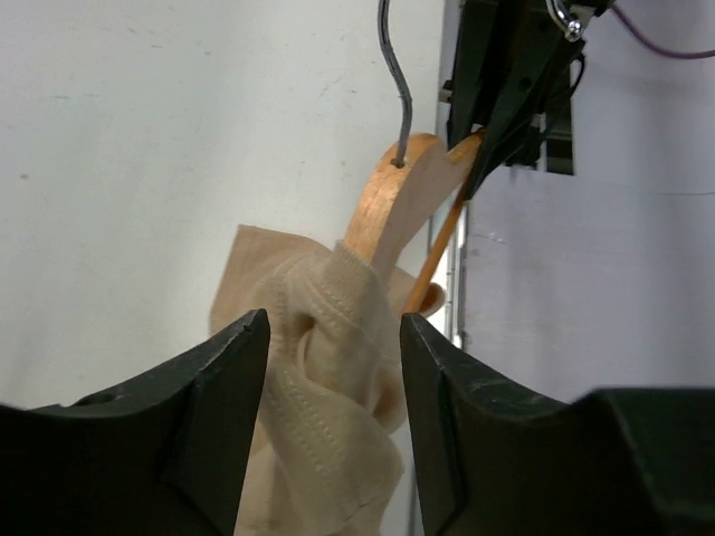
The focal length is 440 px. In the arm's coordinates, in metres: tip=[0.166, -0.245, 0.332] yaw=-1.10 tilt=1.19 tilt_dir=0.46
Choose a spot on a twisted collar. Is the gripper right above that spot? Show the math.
Twisted collar: pixel (318, 370)
Spot straight below the gripper: (333, 321)
Gap right in the picture ≈ -0.005 m
Gap up in the picture ≈ -0.016 m
Picture right, in the arm's axes = (cos(yaw), sin(yaw)) = (cos(-1.10), sin(-1.10)) = (0.454, -0.891)
Picture up, in the arm's axes = (-sin(yaw), cos(yaw)) = (0.891, 0.454)
Move = gap right · picture right + gap up · picture up = -0.005 · (0.454, -0.891) + (-0.016) · (0.891, 0.454) = (-0.017, -0.003) m
Goal = tip + move = (0.166, -0.245) + (-0.017, -0.003) = (0.149, -0.248) m
Length of the move = √((-0.017)² + (-0.003)²) = 0.017 m
Lined up (within 0.02 m)? 0.017 < 0.02, so yes
